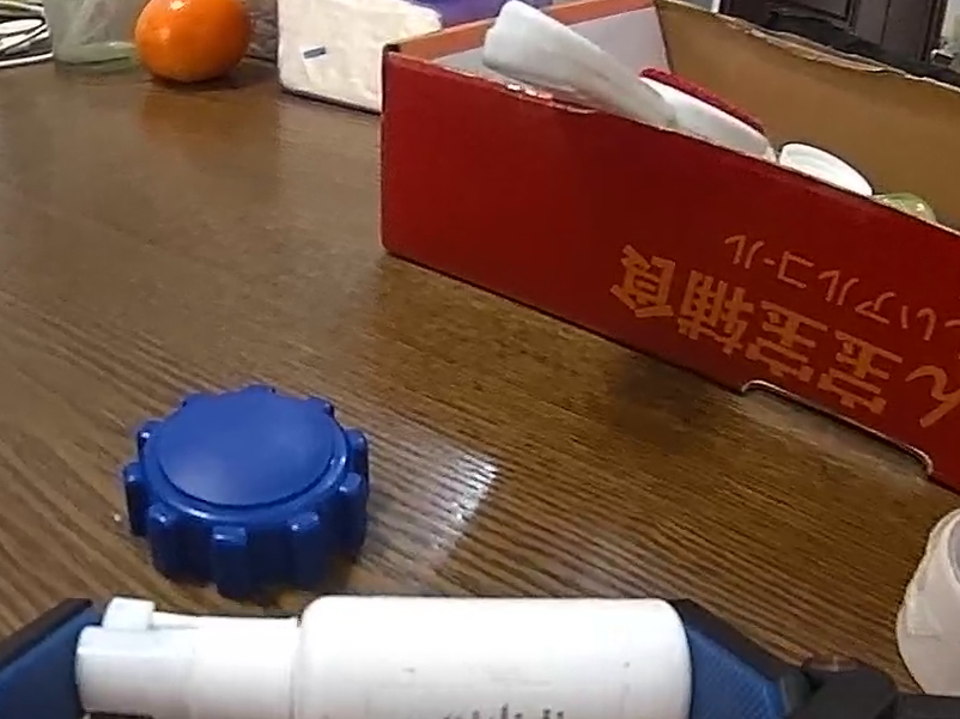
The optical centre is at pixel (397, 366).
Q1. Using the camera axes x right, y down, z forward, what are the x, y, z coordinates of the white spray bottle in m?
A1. [0.008, 0.038, 0.115]

